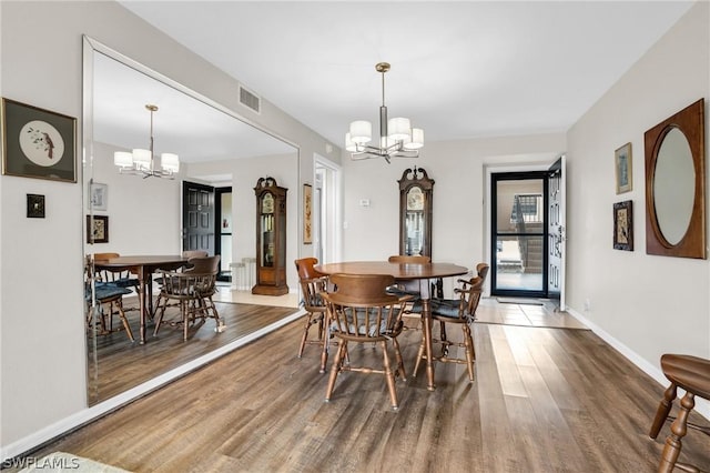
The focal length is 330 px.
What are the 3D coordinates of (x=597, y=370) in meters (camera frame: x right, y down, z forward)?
(1.94, 1.07, 2.68)

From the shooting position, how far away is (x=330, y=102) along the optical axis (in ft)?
12.4

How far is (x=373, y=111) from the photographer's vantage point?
402 cm

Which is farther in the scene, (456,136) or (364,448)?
(456,136)

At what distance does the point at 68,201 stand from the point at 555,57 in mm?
3630

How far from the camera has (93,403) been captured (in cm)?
195

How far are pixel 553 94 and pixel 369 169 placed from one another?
2.86 metres

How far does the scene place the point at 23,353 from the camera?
1.65 m

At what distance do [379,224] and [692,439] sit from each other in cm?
433

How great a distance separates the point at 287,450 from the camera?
66.0 inches

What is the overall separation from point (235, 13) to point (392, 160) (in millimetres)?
3635

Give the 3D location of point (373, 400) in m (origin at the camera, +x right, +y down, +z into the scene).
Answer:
(0.12, 1.07, 2.18)

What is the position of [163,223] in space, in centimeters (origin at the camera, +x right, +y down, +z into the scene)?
(-157, -10, 275)

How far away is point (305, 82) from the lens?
3262 millimetres

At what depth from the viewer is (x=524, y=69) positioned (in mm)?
3008

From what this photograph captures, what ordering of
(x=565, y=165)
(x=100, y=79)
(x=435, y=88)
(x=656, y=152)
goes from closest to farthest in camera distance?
1. (x=100, y=79)
2. (x=656, y=152)
3. (x=435, y=88)
4. (x=565, y=165)

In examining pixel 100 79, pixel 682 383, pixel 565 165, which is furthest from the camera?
pixel 565 165

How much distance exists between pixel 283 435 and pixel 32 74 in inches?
88.3

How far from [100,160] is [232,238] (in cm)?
166

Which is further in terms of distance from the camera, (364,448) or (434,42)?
(434,42)

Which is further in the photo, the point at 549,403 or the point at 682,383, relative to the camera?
the point at 549,403

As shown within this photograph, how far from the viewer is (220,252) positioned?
3.44 metres

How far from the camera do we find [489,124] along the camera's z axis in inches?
181
